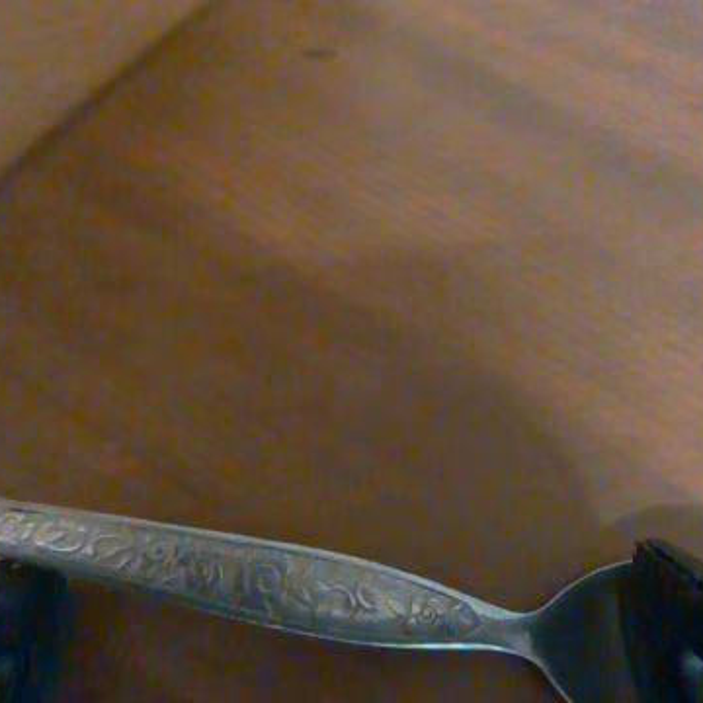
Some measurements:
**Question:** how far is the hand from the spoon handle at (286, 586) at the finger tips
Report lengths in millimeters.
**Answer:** 10 mm

